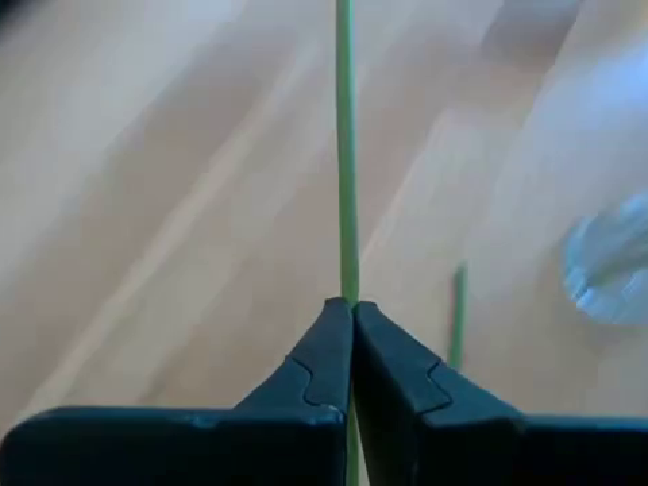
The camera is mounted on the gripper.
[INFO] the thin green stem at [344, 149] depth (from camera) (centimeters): 26
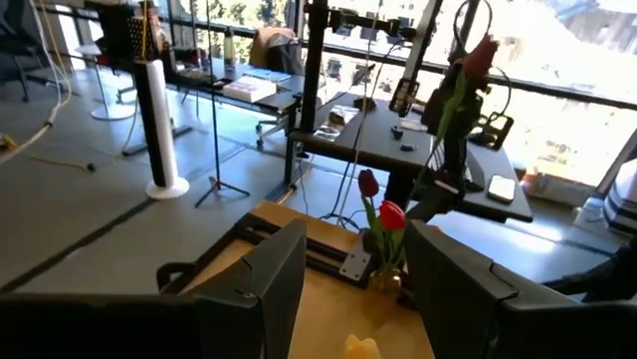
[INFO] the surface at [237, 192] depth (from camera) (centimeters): 258
